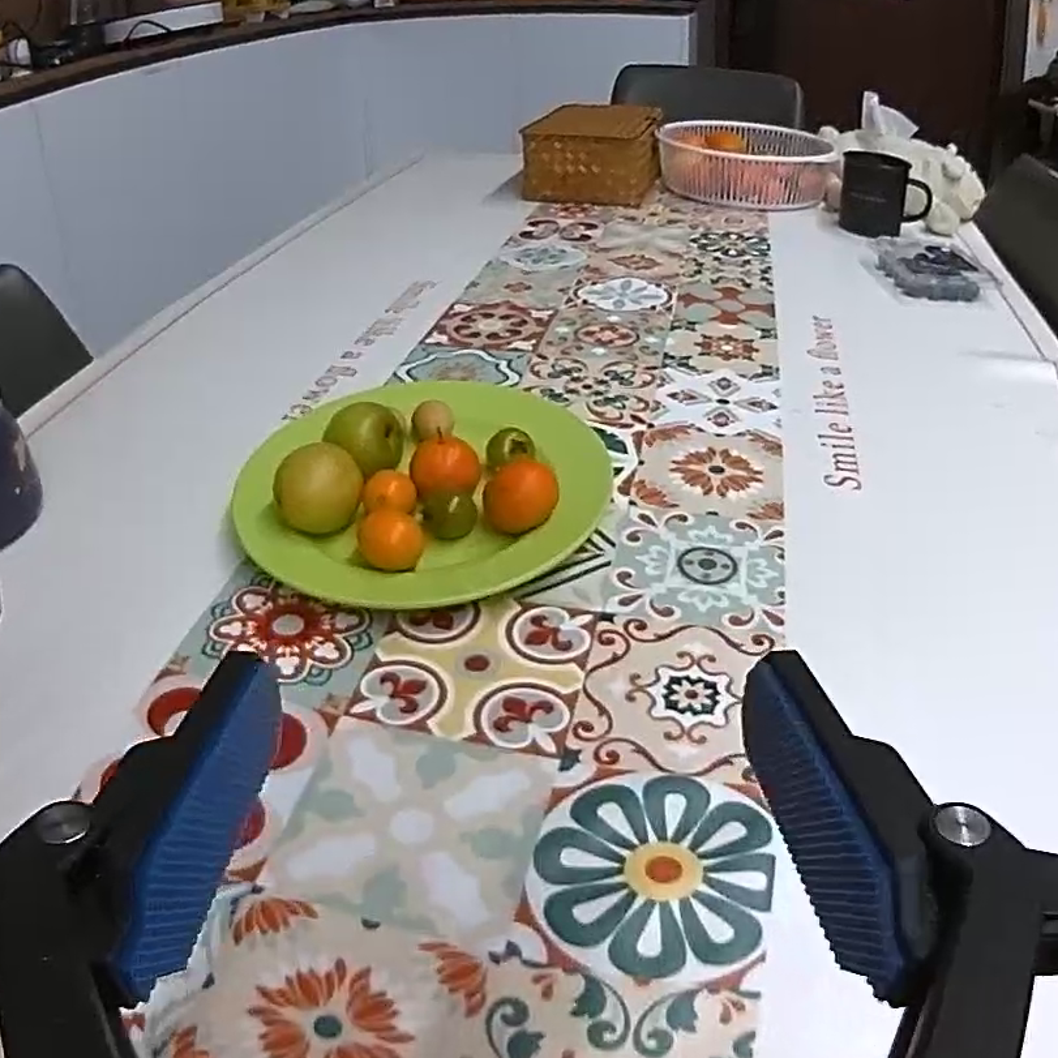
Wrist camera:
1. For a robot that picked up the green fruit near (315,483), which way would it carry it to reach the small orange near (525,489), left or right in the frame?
right
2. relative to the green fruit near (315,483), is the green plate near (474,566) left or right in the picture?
right
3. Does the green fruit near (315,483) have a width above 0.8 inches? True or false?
true
